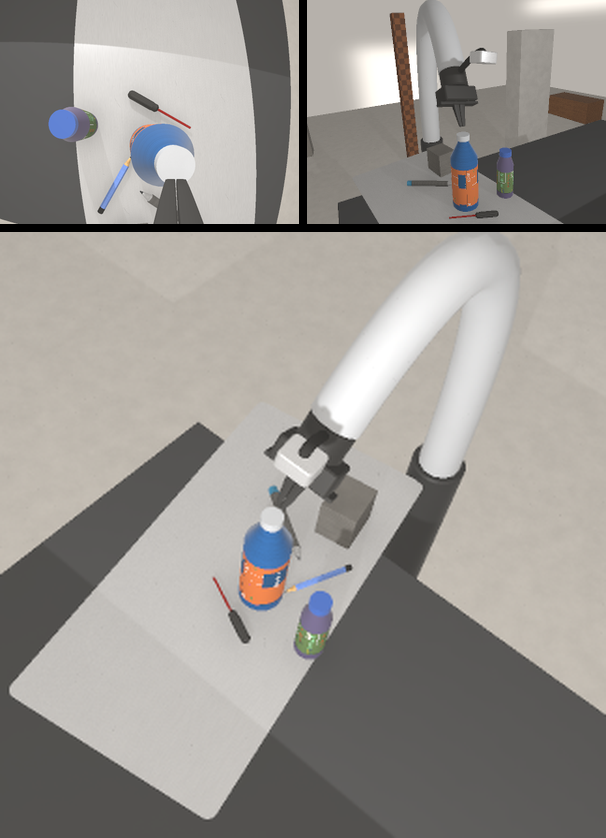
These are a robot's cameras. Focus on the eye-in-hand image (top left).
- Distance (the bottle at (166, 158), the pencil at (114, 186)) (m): 0.20
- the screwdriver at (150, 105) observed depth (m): 0.33
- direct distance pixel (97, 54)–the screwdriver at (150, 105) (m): 0.12
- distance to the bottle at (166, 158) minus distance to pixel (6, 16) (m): -0.17
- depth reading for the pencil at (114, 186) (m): 0.32
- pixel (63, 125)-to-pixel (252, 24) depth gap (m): 0.17
